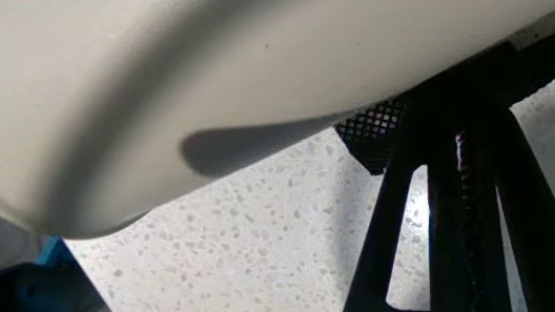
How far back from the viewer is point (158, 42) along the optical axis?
0.08m

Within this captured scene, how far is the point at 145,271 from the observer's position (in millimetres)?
323

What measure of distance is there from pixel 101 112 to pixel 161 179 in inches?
0.49

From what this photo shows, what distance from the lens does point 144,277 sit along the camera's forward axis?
32.4 cm

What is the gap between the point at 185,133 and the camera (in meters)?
0.09

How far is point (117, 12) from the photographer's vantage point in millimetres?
79

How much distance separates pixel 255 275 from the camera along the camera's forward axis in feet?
1.00

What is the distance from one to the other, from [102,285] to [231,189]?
0.09 m

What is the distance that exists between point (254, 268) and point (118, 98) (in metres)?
0.23

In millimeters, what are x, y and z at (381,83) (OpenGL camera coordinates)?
(13, 9, -83)

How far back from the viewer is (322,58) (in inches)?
3.07

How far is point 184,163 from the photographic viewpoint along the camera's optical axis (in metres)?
0.09

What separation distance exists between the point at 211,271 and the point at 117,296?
0.05 m

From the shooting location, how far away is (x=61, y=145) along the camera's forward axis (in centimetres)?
9.0

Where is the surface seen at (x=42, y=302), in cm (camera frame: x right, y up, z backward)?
(-28.8, -18.3, -92.0)

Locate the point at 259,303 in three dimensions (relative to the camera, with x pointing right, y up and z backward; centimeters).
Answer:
(-0.7, -6.6, -31.3)
